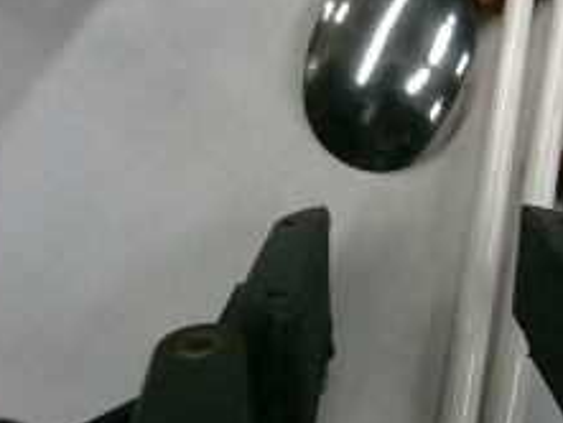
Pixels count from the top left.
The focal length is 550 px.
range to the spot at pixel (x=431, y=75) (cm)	12.1
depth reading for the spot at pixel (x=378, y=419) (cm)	11.9
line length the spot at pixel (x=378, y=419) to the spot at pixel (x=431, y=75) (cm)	7.7
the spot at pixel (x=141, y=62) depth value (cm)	13.4
